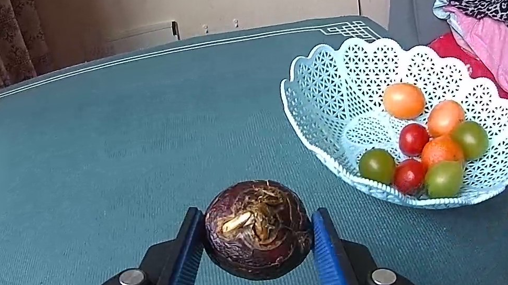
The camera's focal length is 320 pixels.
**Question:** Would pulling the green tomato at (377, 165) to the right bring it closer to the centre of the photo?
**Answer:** No

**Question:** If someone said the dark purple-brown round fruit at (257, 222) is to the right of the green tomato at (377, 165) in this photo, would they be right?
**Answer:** No

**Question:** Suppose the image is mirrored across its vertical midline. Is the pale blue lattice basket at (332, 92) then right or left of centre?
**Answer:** Left

